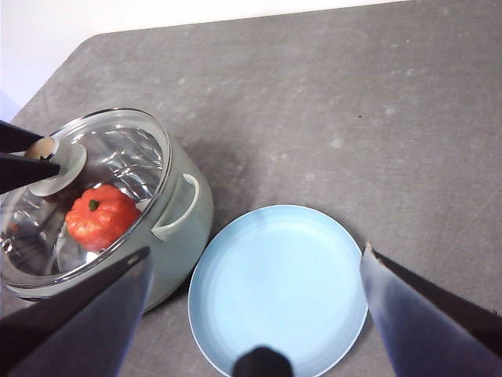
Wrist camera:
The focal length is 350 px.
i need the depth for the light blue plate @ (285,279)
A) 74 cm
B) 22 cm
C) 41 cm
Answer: C
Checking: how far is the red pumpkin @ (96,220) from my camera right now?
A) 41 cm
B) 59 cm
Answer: A
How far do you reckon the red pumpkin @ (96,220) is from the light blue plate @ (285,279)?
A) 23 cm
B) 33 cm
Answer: A
